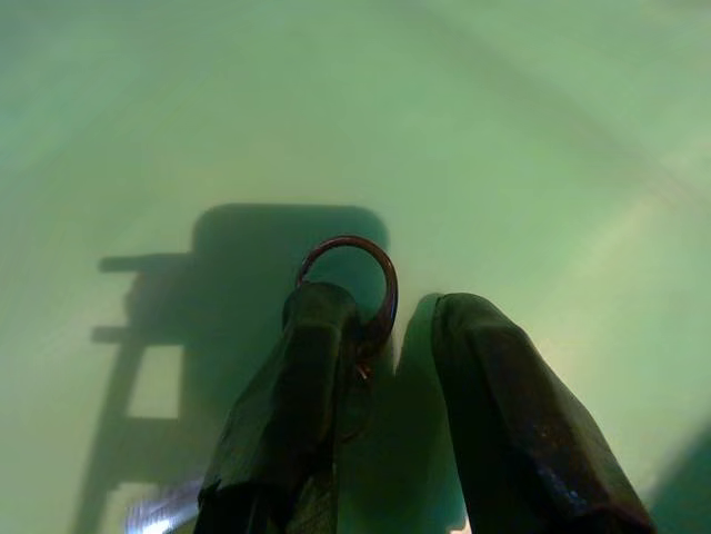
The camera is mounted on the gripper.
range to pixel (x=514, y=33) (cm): 12.7
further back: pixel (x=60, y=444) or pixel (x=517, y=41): pixel (x=517, y=41)
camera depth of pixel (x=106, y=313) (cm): 11.1
